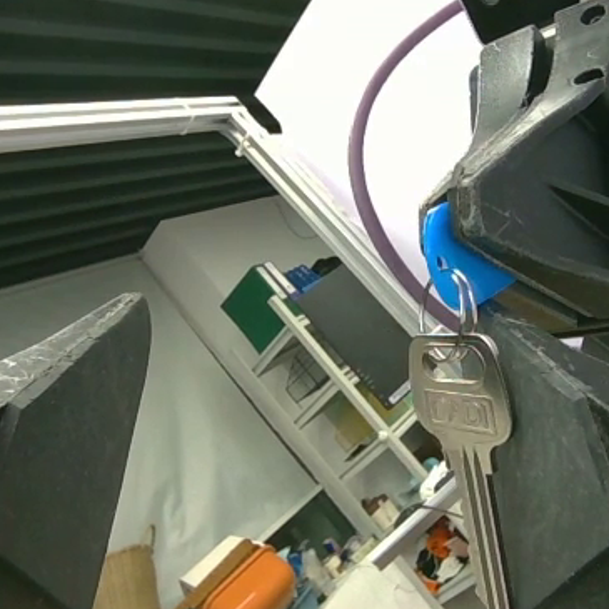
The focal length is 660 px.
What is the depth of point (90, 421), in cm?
11.0
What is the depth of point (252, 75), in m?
3.74
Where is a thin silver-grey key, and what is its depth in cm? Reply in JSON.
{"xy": [463, 406], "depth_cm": 12.8}
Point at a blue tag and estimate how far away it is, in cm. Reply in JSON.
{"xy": [444, 254], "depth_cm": 13.6}
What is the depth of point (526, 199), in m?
0.15
